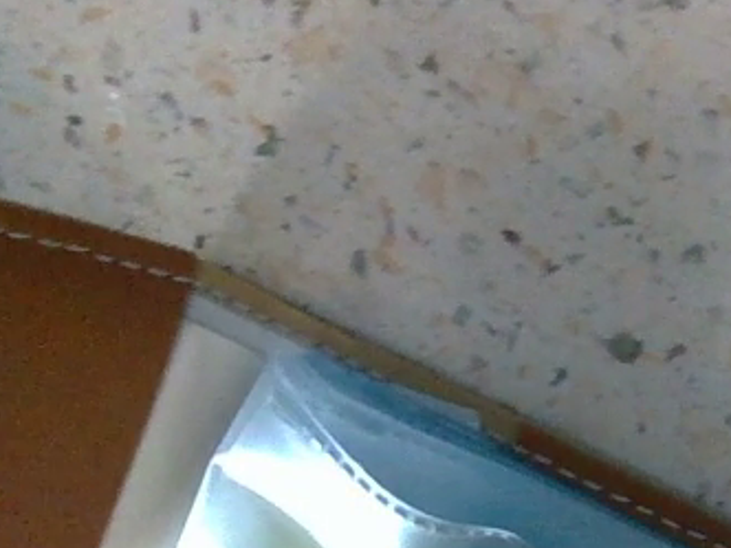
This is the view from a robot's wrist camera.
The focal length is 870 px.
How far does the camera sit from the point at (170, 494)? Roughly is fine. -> Estimated at 4 inches.
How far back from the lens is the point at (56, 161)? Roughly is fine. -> 4 inches.
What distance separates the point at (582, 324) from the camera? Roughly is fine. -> Estimated at 4 inches.
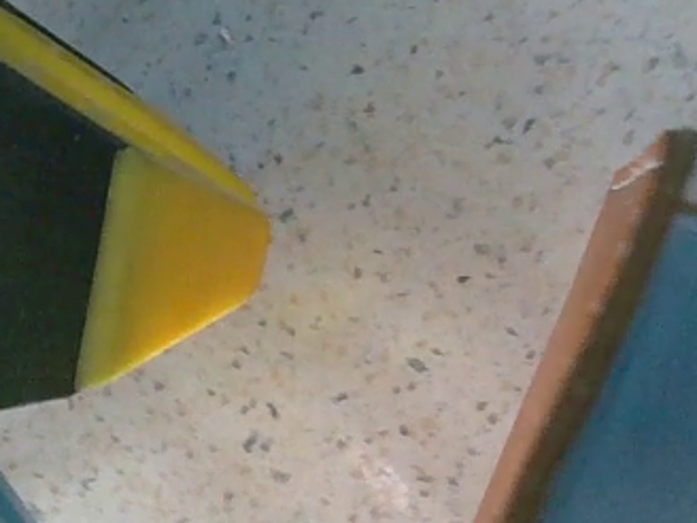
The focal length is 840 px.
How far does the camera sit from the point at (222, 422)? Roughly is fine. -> Estimated at 8 inches.
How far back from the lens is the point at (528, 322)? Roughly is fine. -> 6 inches.
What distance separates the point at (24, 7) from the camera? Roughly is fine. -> Estimated at 10 inches.
